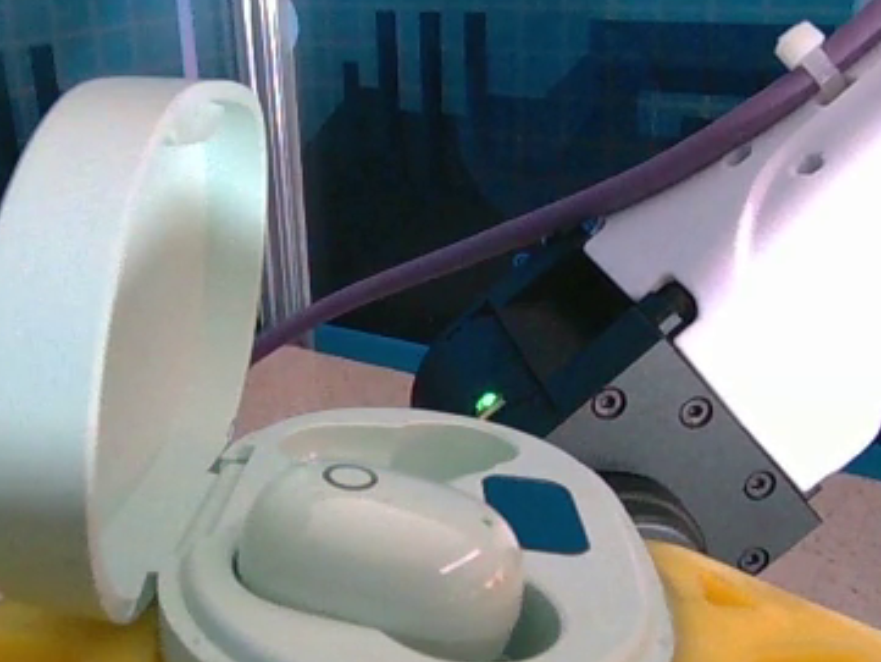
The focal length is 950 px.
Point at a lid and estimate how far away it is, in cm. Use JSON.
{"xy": [159, 265], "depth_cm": 8.7}
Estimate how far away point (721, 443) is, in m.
0.176
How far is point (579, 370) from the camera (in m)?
0.180
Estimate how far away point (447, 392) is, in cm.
21.3
